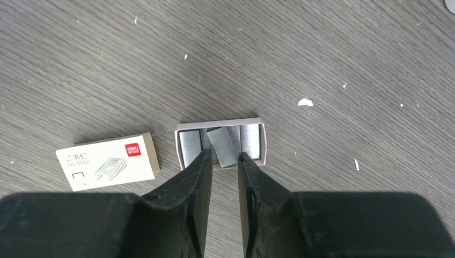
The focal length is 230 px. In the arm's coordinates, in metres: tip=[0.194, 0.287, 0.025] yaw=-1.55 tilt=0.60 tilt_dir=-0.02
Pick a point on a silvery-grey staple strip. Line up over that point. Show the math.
Silvery-grey staple strip: pixel (218, 135)
Going straight down, the gripper lands at: (224, 154)
Gap right in the picture ≈ -0.004 m
Gap up in the picture ≈ 0.013 m
Picture right, in the arm's axes = (cos(yaw), sin(yaw)) = (cos(-1.55), sin(-1.55)) = (0.021, -1.000)
Picture up, in the arm's axes = (-sin(yaw), cos(yaw)) = (1.000, 0.021)
Move = gap right × picture right + gap up × picture up = -0.004 × (0.021, -1.000) + 0.013 × (1.000, 0.021) = (0.013, 0.004) m
Goal = tip + move = (0.194, 0.287) + (0.013, 0.004) = (0.207, 0.291) m
Length of the move = √(0.013² + 0.004²) = 0.014 m
Already lined up (within 0.02 m)? 0.014 < 0.02, so yes
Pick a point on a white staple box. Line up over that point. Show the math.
White staple box: pixel (112, 161)
Going straight down, the gripper lands at: (224, 154)
Gap right in the picture ≈ -0.070 m
Gap up in the picture ≈ -0.003 m
Picture right, in the arm's axes = (cos(yaw), sin(yaw)) = (cos(-1.55), sin(-1.55)) = (0.021, -1.000)
Picture up, in the arm's axes = (-sin(yaw), cos(yaw)) = (1.000, 0.021)
Move = gap right × picture right + gap up × picture up = -0.070 × (0.021, -1.000) + (-0.003) × (1.000, 0.021) = (-0.004, 0.070) m
Goal = tip + move = (0.194, 0.287) + (-0.004, 0.070) = (0.190, 0.357) m
Length of the move = √((-0.004)² + 0.070²) = 0.070 m
Already lined up (within 0.02 m)? 0.070 ≥ 0.02, so no
